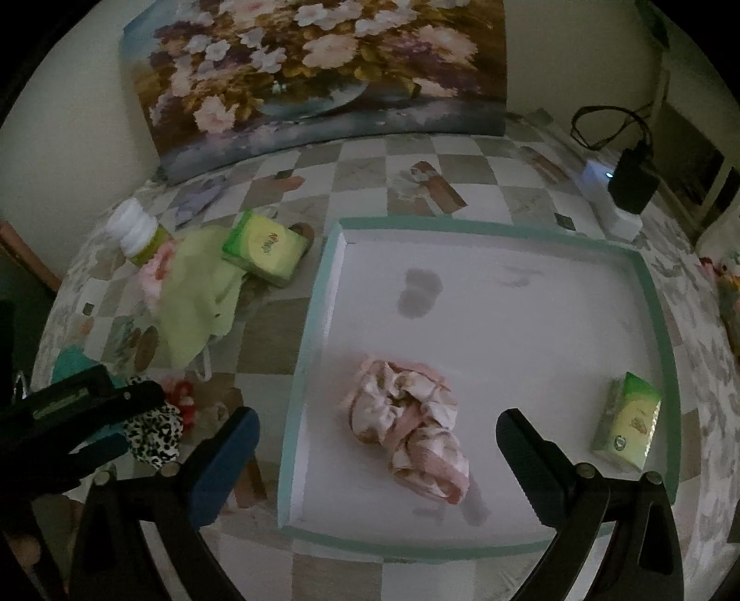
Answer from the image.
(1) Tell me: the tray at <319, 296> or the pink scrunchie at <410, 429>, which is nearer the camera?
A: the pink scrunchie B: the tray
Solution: A
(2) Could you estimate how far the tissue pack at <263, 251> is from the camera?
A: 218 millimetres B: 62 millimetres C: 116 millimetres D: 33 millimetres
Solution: A
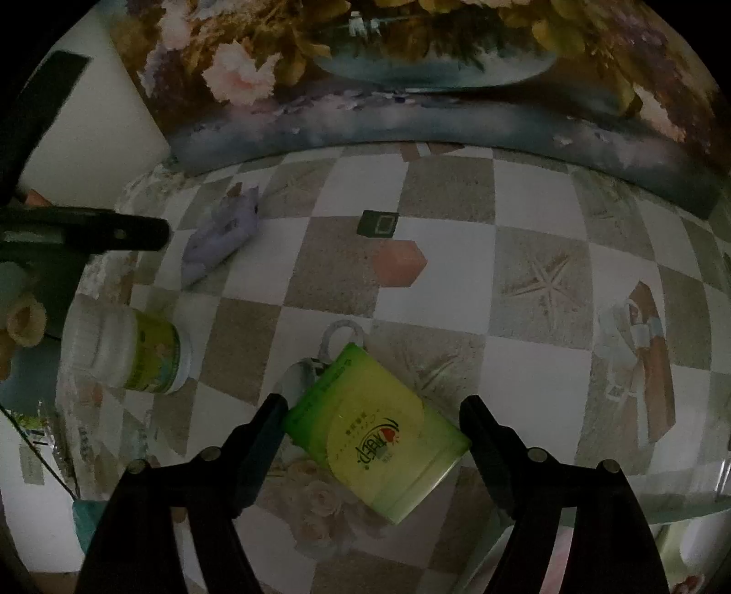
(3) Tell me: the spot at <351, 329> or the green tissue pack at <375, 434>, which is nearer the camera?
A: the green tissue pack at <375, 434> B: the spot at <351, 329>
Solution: A
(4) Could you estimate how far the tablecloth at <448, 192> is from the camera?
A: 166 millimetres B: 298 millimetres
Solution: A
